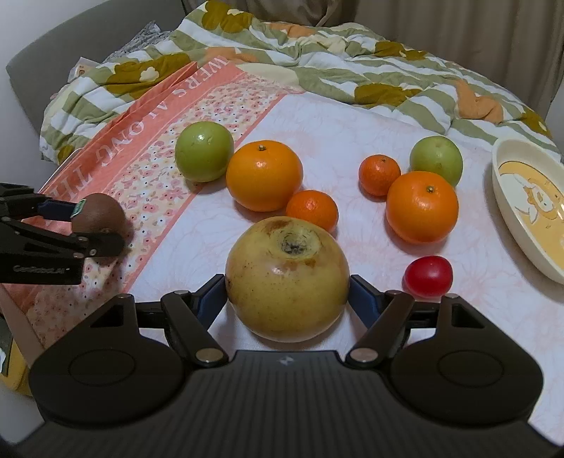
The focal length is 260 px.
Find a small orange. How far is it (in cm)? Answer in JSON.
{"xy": [312, 210], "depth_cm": 17.5}
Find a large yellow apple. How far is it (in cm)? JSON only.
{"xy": [287, 278], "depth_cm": 10.8}
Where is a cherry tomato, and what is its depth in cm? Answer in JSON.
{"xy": [427, 277], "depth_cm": 15.2}
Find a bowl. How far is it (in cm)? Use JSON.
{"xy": [508, 208], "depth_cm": 16.9}
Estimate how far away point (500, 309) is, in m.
0.149
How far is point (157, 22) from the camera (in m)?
1.051
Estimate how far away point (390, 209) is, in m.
0.183
